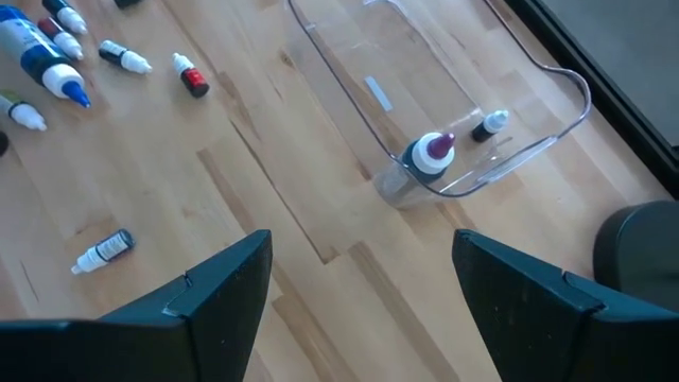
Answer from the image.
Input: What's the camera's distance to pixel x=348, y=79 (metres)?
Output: I'd say 0.368 metres.
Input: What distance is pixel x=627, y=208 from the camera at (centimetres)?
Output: About 35.5 centimetres from the camera.
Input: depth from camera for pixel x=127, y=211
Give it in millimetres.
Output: The camera is 307 millimetres from pixel x=127, y=211.
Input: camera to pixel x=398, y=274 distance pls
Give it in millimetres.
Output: Pixel x=398, y=274 sits about 322 millimetres away.
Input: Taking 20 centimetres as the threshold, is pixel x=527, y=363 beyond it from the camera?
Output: nope
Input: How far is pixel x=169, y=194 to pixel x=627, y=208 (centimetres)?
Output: About 45.6 centimetres apart.
